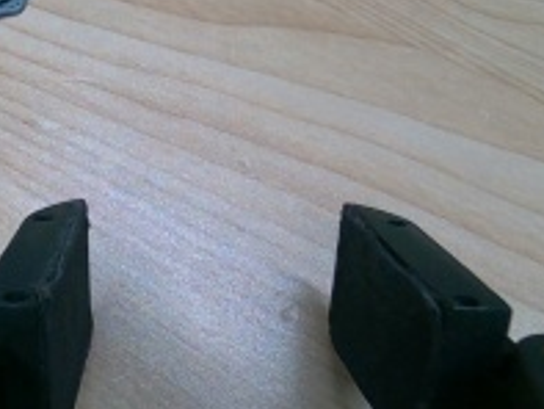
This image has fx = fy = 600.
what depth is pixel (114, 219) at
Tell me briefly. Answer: It's roughly 11.6 centimetres from the lens.
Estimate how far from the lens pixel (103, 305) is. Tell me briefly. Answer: It's 10.7 centimetres away.
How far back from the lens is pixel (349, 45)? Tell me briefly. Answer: 15.2 centimetres from the camera.
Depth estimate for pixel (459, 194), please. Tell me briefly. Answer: Maybe 13.3 centimetres.
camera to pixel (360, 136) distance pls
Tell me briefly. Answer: Somewhere near 13.7 centimetres.
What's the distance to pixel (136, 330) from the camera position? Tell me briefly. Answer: 10.5 centimetres from the camera.
